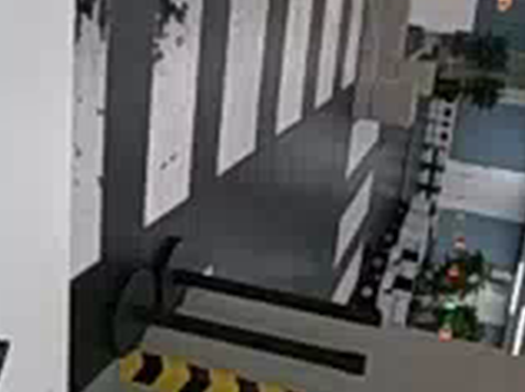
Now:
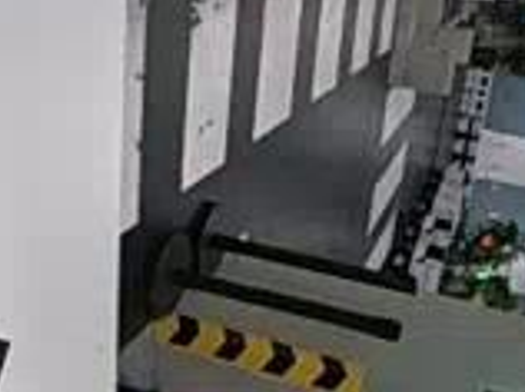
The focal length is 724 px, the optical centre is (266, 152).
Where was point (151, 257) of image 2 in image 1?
[113, 295]
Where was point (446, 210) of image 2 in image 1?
[413, 241]
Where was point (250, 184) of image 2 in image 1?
[214, 218]
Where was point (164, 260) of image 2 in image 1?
[126, 298]
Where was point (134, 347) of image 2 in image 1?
[95, 386]
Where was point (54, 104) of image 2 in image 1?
out of view
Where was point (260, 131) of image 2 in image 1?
[225, 164]
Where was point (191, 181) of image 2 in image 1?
[154, 216]
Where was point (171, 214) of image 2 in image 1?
[133, 250]
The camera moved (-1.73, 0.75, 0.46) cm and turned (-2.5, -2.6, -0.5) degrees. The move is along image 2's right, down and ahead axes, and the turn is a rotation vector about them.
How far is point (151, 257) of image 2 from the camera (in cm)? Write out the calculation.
Same point in image 1: (113, 295)
Lens distortion: small
Without the rotation = (113, 295) rotated by (2.5, 2.6, 0.5) degrees = (147, 260)
Parallax in x = 147 - 151 = -4 px, too small to triangulate
Estimated depth ≈ 258.8 cm
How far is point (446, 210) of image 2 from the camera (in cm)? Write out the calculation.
Same point in image 1: (413, 241)
Lens distortion: small
Without the rotation = (413, 241) rotated by (2.5, 2.6, 0.5) degrees = (446, 211)
Parallax in y = 211 - 210 = 1 px, too small to triangulate
Estimated depth ≈ 1123.4 cm
